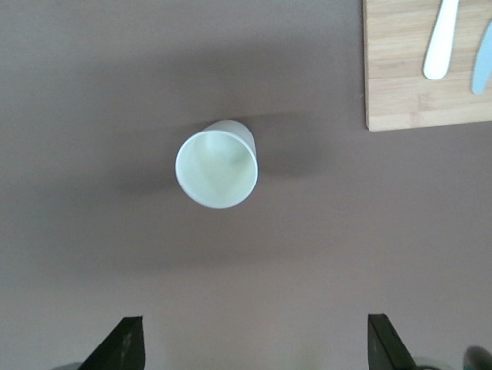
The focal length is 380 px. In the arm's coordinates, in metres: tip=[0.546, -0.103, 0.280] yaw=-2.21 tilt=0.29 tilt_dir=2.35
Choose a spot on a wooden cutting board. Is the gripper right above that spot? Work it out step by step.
Wooden cutting board: at (396, 64)
Where the gripper would land: (279, 138)
Error right in the image ≈ 0.118 m
Error up in the image ≈ 0.080 m
Image right, in the arm's axes = (cos(yaw), sin(yaw)) = (cos(-2.21), sin(-2.21)) = (-0.597, -0.803)
Image up, in the arm's axes = (-sin(yaw), cos(yaw)) = (0.803, -0.597)
Move = error right × image right + error up × image up = 0.118 × (-0.597, -0.803) + 0.080 × (0.803, -0.597) = (-0.006, -0.143) m
New position = tip + move = (0.546, -0.103) + (-0.006, -0.143) = (0.540, -0.246) m
Length of the move = √((-0.006)² + (-0.143)²) = 0.143 m
Lined up (within 0.02 m)? 0.143 ≥ 0.02, so no
